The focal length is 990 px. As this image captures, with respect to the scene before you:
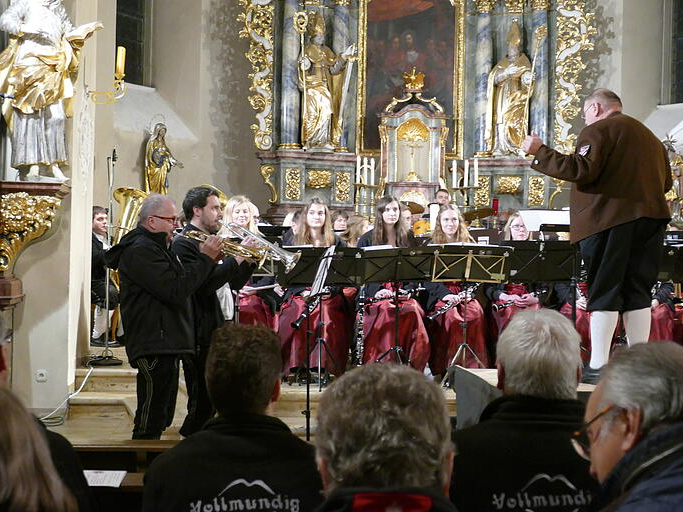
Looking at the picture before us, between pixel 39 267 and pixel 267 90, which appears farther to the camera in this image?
pixel 267 90

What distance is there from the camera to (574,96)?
629 inches

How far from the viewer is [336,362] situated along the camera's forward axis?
809 centimetres

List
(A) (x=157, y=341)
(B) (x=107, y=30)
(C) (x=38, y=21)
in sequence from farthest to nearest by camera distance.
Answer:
(B) (x=107, y=30) > (C) (x=38, y=21) > (A) (x=157, y=341)

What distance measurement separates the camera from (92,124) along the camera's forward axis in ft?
27.9

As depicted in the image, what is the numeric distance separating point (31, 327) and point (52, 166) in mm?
1215

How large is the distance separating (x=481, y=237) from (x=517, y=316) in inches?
217

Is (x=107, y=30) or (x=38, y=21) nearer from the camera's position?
(x=38, y=21)

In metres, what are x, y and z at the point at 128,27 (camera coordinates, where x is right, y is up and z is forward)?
(-3.40, 3.65, 15.83)

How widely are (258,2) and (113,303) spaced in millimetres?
7549

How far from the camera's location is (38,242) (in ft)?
24.2

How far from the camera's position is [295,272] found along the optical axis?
6.50 m

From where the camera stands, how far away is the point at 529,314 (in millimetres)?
3217

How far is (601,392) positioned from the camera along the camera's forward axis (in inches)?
85.6

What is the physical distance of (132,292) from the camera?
5.63 meters

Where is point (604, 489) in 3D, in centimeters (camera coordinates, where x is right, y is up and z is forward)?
(56, -49, 210)

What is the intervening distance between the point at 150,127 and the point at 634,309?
10799 millimetres

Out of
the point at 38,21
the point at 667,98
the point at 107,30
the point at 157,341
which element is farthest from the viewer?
the point at 667,98

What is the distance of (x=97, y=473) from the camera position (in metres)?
3.64

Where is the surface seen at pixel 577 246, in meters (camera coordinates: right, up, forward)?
(1.63, 0.07, 6.86)

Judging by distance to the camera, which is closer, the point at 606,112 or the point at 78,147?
the point at 606,112

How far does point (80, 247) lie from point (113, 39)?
23.4ft

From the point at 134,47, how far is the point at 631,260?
1189 centimetres
